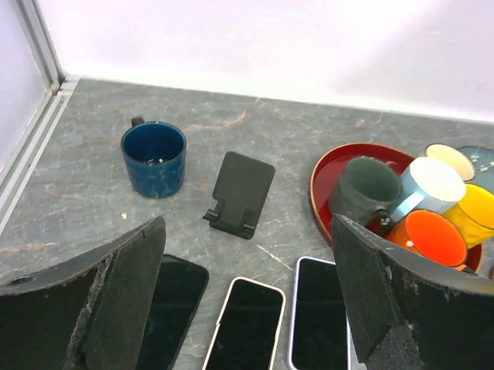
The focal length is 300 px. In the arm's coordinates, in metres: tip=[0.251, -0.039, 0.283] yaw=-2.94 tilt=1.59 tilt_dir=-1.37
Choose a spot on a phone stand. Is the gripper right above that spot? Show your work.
Phone stand: pixel (244, 180)
Going straight down, the gripper lands at: (211, 348)
Offset right in the image ≈ 0.021 m
Offset up in the image ≈ 0.178 m
Image right, in the arm's axes = (cos(yaw), sin(yaw)) = (cos(-2.94), sin(-2.94)) = (-0.980, -0.200)
Image up, in the arm's axes = (-sin(yaw), cos(yaw)) = (0.200, -0.980)
Move = offset right · image right + offset up · image up = 0.021 · (-0.980, -0.200) + 0.178 · (0.200, -0.980) = (0.015, -0.179) m
New position = tip + move = (0.251, -0.039) + (0.015, -0.179) = (0.266, -0.218) m
Distance to move = √(0.015² + (-0.179)²) = 0.180 m
Lined up (within 0.02 m)? 0.180 ≥ 0.02, so no
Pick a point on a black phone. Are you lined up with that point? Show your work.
Black phone: pixel (182, 279)
Going straight down, the gripper lands at: (211, 348)
Offset right in the image ≈ -0.044 m
Offset up in the image ≈ 0.080 m
Image right, in the arm's axes = (cos(yaw), sin(yaw)) = (cos(-2.94), sin(-2.94)) = (-0.980, -0.200)
Image up, in the arm's axes = (-sin(yaw), cos(yaw)) = (0.200, -0.980)
Move = offset right · image right + offset up · image up = -0.044 · (-0.980, -0.200) + 0.080 · (0.200, -0.980) = (0.059, -0.070) m
New position = tip + move = (0.251, -0.039) + (0.059, -0.070) = (0.310, -0.109) m
Distance to move = √(0.059² + (-0.070)²) = 0.092 m
Lined up (within 0.02 m)? 0.092 ≥ 0.02, so no
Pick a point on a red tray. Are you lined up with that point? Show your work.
Red tray: pixel (326, 173)
Going straight down, the gripper lands at: (211, 348)
Offset right in the image ≈ 0.187 m
Offset up in the image ≈ 0.299 m
Image right, in the arm's axes = (cos(yaw), sin(yaw)) = (cos(-2.94), sin(-2.94)) = (-0.980, -0.200)
Image up, in the arm's axes = (-sin(yaw), cos(yaw)) = (0.200, -0.980)
Move = offset right · image right + offset up · image up = 0.187 · (-0.980, -0.200) + 0.299 · (0.200, -0.980) = (-0.123, -0.330) m
New position = tip + move = (0.251, -0.039) + (-0.123, -0.330) = (0.128, -0.369) m
Distance to move = √((-0.123)² + (-0.330)²) = 0.352 m
Lined up (within 0.02 m)? 0.352 ≥ 0.02, so no
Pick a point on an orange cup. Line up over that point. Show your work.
Orange cup: pixel (424, 231)
Going straight down, the gripper lands at: (211, 348)
Offset right in the image ≈ 0.271 m
Offset up in the image ≈ 0.134 m
Image right, in the arm's axes = (cos(yaw), sin(yaw)) = (cos(-2.94), sin(-2.94)) = (-0.980, -0.200)
Image up, in the arm's axes = (-sin(yaw), cos(yaw)) = (0.200, -0.980)
Move = offset right · image right + offset up · image up = 0.271 · (-0.980, -0.200) + 0.134 · (0.200, -0.980) = (-0.239, -0.186) m
New position = tip + move = (0.251, -0.039) + (-0.239, -0.186) = (0.012, -0.225) m
Distance to move = √((-0.239)² + (-0.186)²) = 0.303 m
Lined up before moving (within 0.02 m)? 0.303 ≥ 0.02, so no
